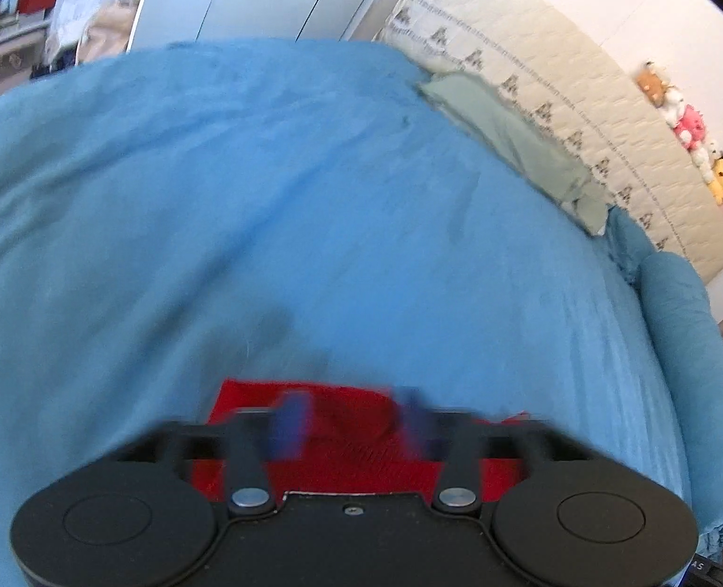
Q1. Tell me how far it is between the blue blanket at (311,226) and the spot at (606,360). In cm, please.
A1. ~46.6cm

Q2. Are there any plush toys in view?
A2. Yes, there are.

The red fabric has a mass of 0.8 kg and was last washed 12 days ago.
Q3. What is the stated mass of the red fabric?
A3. The stated mass of the red fabric is 0.8 kg.

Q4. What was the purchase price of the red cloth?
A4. The price of the red cloth cannot be determined from the photo.

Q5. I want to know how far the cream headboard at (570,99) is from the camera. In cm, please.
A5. ~96.8cm

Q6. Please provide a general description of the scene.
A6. The photo shows a bed with a broad blue covering and a cream, patterned panel along its far side. A red cloth lies in the foreground, partly hidden by a black gripper. Several plush toys are visible near the upper right edge.

